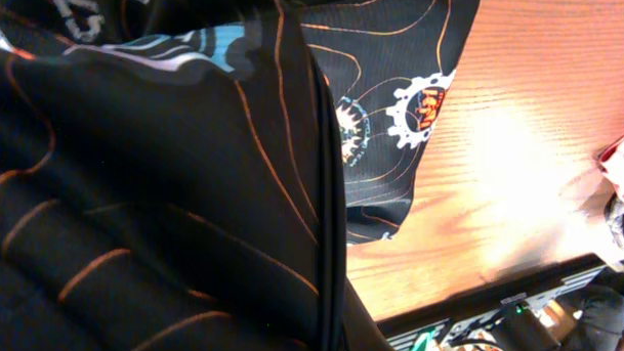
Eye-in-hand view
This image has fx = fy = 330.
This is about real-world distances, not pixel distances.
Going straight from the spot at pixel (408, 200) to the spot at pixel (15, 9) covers 0.23 m.
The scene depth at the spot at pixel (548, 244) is 0.42 m.
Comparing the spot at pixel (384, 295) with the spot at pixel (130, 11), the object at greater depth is the spot at pixel (384, 295).
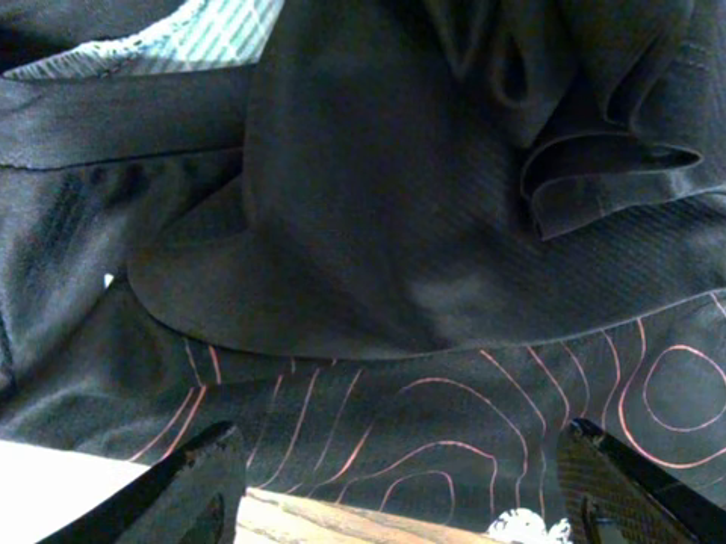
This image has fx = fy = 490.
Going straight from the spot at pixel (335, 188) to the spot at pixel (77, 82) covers 0.05 m.
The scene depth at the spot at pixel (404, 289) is 0.11 m.
